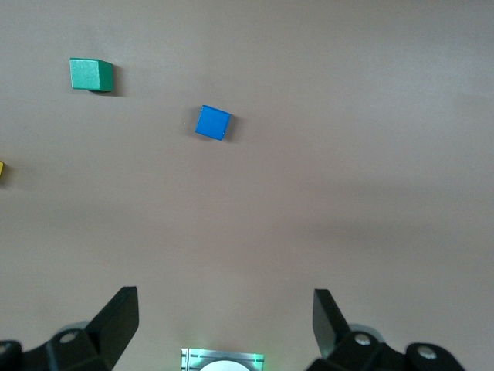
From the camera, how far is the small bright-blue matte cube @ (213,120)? 517 millimeters
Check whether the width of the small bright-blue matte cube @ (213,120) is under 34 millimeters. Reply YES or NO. NO
